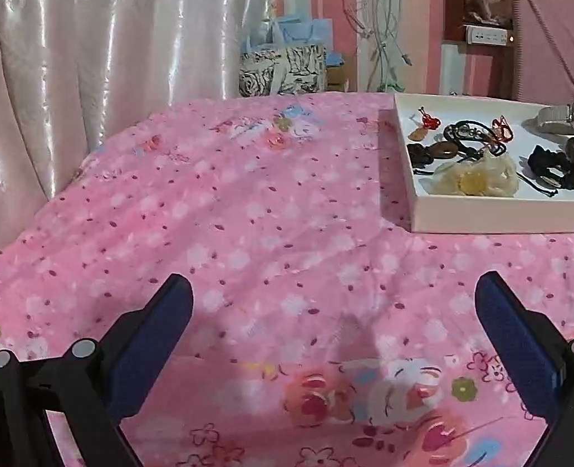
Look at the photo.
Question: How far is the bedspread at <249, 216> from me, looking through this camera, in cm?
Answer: ~26.6 centimeters

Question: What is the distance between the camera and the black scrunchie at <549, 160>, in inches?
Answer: ~11.1 inches

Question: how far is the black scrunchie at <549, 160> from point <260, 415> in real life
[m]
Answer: ~0.355 meters

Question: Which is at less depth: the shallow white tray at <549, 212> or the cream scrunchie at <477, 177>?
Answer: The shallow white tray

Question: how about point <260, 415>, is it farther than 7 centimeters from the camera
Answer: Yes

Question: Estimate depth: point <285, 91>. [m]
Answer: ~0.728 meters

